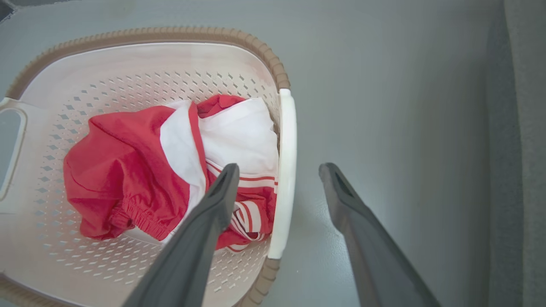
Prompt: Which of these two is further from the camera: the basket wall at column 128, row 68, the spot at column 385, row 126?
Response: the spot at column 385, row 126

Prompt: The clothing at column 123, row 162 — depth? Answer in mm. No need to be exact. Say it as you would aloud.
Response: two hundred twenty-three millimetres

Prompt: Roughly how far is the spot at column 364, row 256 from the clothing at column 123, row 162 in the actual scene? Answer in mm. No need to be exact. Say it as you would aloud.
Response: two hundred forty-eight millimetres

Prompt: Estimate depth: the darker grey carpet strip at column 504, row 129. Answer in mm. No need to be exact. Say it as you would aloud.
Response: one hundred eighty millimetres

